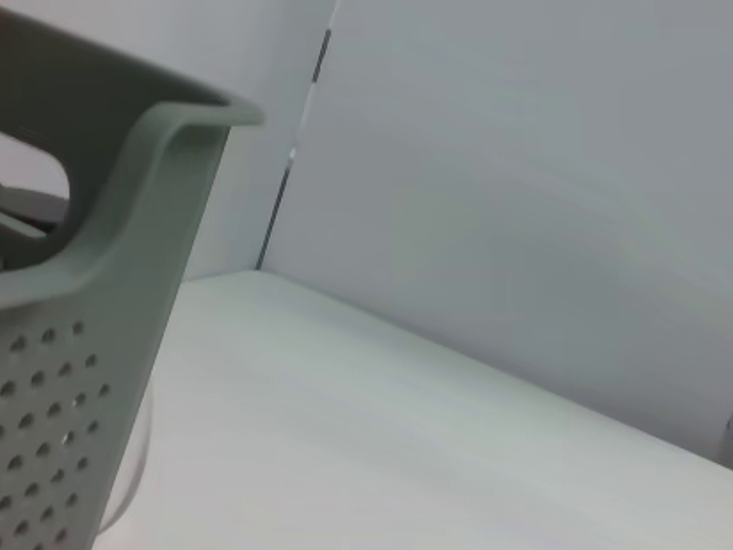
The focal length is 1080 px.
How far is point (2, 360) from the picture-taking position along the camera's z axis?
216 millimetres

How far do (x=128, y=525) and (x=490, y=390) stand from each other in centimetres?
36.9

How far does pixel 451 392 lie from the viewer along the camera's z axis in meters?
0.726

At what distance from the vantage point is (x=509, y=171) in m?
0.820

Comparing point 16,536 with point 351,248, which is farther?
point 351,248

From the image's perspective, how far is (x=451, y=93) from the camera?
0.828 m

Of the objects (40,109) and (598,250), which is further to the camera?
(598,250)

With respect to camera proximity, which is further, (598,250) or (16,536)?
(598,250)

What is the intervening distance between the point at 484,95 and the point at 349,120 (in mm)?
110

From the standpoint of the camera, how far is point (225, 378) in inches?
24.52

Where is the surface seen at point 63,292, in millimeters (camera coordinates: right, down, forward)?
(-59, 3, 213)

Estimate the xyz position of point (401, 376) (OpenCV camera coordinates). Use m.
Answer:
(0.023, 0.068, 0.726)

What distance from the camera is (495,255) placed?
0.830 metres

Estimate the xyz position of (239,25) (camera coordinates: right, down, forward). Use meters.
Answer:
(-0.086, -0.169, 0.734)

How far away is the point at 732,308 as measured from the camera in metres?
0.781

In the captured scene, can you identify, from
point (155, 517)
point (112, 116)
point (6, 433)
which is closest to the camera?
point (6, 433)

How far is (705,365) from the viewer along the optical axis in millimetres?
791

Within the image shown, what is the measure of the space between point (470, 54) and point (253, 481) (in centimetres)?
42.9

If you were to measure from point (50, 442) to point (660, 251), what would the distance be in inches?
24.35

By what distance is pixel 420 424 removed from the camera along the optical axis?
64.9 centimetres

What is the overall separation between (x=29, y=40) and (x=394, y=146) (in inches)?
21.00

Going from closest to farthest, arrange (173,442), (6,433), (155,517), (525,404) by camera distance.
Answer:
(6,433) → (155,517) → (173,442) → (525,404)

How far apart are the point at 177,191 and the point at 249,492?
271mm
